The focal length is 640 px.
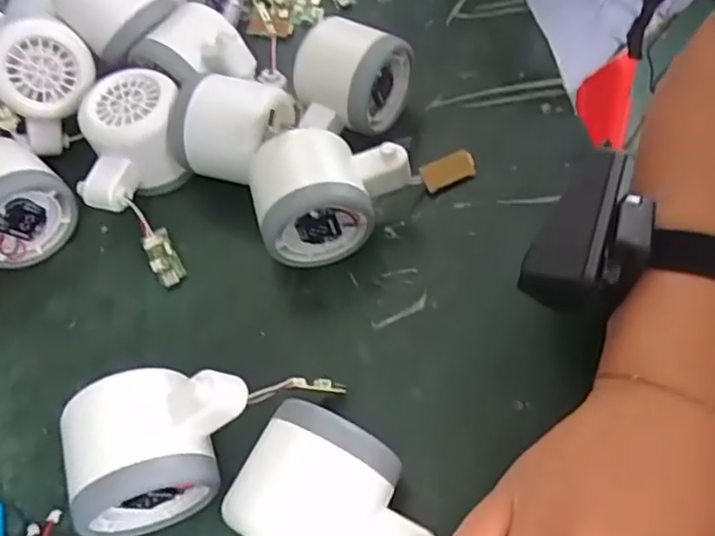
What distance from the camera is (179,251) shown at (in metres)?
0.370

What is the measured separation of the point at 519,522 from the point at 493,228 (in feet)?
0.560

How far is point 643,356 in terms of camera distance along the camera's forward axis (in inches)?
9.49

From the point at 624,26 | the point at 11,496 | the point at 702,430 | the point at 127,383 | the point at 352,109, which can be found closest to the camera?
the point at 702,430

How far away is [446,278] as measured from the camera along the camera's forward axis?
343 millimetres

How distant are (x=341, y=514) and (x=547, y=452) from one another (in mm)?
82

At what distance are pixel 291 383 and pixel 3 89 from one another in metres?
0.246

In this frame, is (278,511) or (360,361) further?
(360,361)

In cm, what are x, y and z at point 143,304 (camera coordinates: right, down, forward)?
(-11.9, 2.0, 35.7)

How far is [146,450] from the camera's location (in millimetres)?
273

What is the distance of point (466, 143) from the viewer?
0.386 meters

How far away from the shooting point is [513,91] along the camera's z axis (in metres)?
0.401

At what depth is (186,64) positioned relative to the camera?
0.376m

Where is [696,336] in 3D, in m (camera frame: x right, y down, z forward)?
(0.128, 0.026, 0.238)

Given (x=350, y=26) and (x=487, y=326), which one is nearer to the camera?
(x=487, y=326)

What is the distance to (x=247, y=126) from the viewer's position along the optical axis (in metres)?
0.349

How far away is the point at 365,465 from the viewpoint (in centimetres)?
25.1

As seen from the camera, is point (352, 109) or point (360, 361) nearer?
point (360, 361)

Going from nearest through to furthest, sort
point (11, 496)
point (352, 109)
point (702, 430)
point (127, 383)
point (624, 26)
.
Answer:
point (702, 430)
point (127, 383)
point (11, 496)
point (352, 109)
point (624, 26)

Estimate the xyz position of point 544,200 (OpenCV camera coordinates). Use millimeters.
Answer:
(106, -38, 358)

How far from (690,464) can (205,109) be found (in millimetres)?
284

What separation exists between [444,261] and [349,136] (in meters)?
0.101

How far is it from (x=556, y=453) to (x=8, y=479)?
256 millimetres
